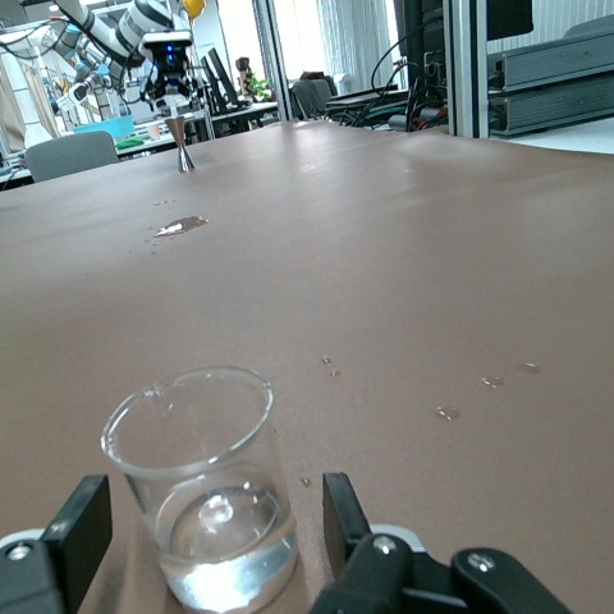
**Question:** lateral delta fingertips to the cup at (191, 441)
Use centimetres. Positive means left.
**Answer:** +0.8

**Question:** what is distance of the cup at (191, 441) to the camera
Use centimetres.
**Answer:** 15.8

